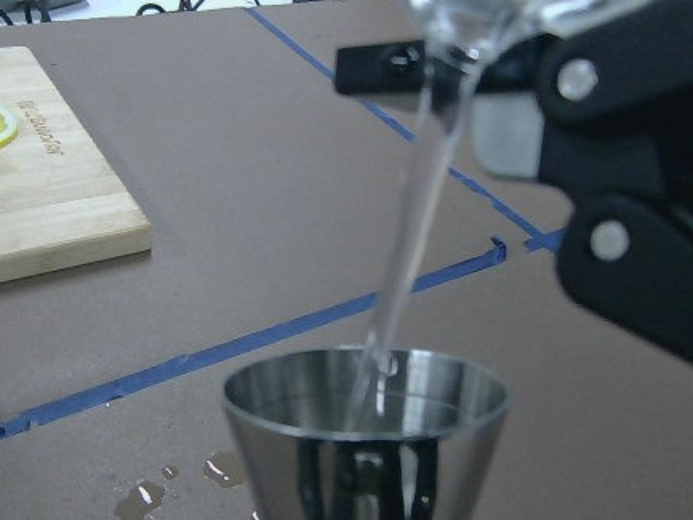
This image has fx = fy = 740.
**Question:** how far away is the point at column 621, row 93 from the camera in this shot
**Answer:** ~9.2 centimetres.

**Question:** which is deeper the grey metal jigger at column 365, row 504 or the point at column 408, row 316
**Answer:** The point at column 408, row 316.

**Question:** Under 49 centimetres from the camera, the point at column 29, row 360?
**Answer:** Yep.

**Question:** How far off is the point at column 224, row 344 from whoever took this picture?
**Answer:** ~36.6 centimetres.

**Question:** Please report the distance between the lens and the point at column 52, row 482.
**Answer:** ~28.8 centimetres.

